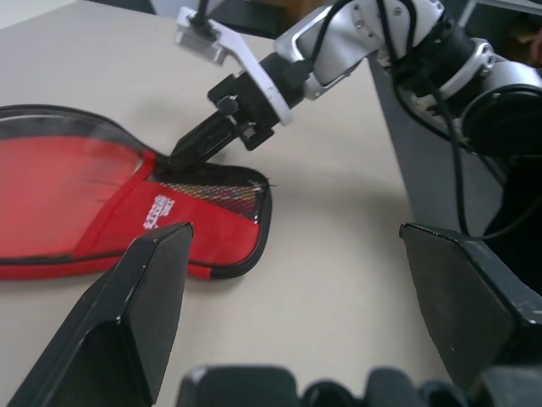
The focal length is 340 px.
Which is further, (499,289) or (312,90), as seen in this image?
(312,90)

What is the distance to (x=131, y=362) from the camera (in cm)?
6.2

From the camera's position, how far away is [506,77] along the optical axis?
260 mm

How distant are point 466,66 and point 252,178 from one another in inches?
8.14

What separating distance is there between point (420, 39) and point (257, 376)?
0.956 ft

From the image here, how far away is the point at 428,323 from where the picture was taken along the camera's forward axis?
8.7 centimetres

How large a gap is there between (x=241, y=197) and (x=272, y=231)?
0.042m

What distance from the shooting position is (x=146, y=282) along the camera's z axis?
0.067 metres

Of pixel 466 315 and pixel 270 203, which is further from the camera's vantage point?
pixel 270 203

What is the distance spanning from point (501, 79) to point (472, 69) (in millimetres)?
24

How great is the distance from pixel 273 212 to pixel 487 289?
0.841 feet

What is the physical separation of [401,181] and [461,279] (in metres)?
0.340

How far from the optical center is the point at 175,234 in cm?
8.9

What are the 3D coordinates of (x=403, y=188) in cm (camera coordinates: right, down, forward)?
(15.8, -2.4, 38.0)

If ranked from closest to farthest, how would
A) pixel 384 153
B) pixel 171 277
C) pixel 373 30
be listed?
pixel 171 277 → pixel 373 30 → pixel 384 153

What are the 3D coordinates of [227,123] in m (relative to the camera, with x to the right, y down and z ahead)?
(-0.034, -0.074, 0.288)

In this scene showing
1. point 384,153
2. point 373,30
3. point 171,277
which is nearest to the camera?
point 171,277

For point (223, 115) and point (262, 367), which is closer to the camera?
point (262, 367)

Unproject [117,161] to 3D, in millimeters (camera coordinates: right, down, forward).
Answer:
(-138, -44, 307)

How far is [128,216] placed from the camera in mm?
266

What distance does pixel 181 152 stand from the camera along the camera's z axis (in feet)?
0.986

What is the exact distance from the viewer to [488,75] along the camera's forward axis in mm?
270

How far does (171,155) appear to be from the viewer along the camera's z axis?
0.306 meters
